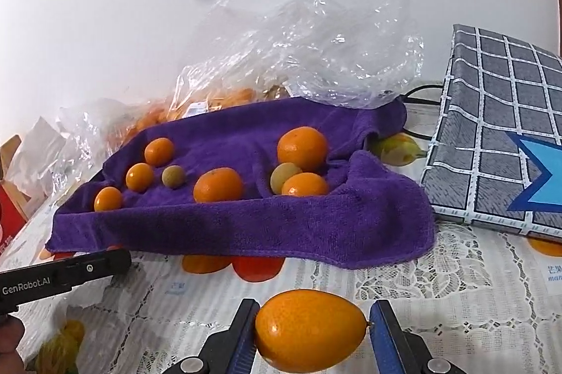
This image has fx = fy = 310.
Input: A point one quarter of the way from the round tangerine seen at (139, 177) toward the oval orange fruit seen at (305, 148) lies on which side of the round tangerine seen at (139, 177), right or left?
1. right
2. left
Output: 1
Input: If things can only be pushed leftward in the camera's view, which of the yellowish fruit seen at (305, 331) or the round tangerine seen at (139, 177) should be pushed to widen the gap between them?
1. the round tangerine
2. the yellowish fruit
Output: 1
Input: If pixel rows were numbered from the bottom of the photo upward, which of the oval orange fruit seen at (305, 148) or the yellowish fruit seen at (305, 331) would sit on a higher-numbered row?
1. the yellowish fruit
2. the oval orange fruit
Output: 2
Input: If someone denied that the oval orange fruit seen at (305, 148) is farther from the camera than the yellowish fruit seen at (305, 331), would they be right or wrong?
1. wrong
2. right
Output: 1
